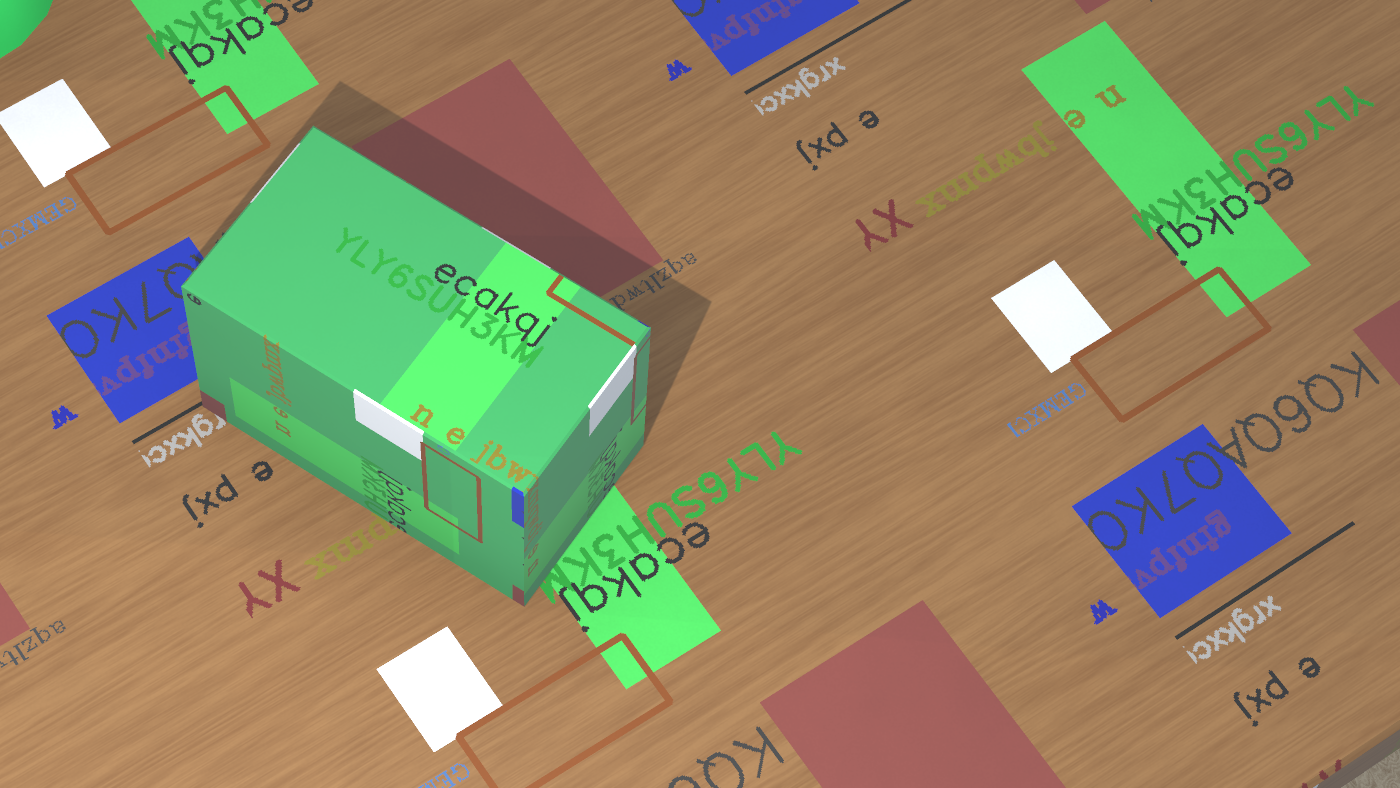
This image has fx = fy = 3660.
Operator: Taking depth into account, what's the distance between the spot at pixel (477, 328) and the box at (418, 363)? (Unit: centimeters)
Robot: About 2.0 cm, straight-line.
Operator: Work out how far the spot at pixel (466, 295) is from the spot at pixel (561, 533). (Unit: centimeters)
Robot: 8.2 cm
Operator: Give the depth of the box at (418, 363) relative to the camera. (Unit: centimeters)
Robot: Approximately 103.8 cm.
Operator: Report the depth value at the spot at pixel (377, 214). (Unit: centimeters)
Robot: That's 105.9 cm.
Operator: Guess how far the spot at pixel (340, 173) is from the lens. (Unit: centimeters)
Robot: Maybe 106.4 cm.
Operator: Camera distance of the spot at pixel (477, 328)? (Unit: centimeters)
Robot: Its depth is about 104.4 cm.
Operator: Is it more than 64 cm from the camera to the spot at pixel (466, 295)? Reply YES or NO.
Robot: YES.
